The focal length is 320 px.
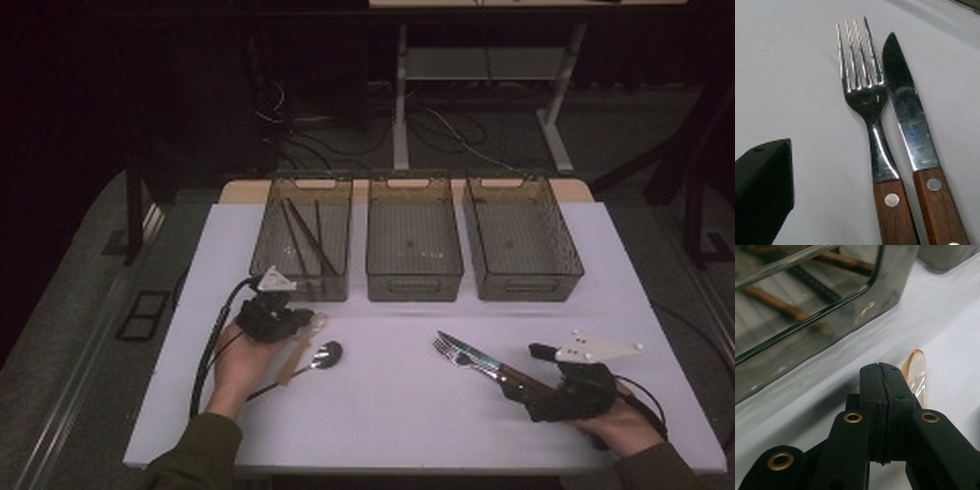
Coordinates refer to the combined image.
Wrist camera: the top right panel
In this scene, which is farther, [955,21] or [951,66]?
[955,21]

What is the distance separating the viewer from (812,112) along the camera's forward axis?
17.6 cm

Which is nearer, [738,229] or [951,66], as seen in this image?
[738,229]

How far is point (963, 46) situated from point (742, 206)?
16.7 centimetres

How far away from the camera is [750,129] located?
17.4 cm

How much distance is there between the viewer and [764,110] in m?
0.182

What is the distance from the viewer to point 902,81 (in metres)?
0.175

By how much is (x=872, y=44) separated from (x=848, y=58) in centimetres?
1.7

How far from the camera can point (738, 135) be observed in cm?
17.2

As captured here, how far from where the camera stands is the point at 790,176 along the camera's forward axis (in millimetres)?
93

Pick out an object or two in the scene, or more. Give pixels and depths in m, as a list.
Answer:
- knife [905, 110]: 0.161 m
- fork [866, 91]: 0.177 m

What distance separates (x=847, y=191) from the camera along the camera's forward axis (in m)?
0.141

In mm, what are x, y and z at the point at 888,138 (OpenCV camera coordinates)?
(16, 8, 158)

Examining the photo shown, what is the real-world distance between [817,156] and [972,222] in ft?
0.251

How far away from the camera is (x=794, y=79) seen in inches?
7.67

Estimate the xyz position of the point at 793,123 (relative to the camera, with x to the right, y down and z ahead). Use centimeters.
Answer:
(-3.4, 0.1, 17.2)

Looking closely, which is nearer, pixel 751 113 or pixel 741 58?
pixel 751 113

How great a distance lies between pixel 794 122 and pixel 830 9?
4.24 inches
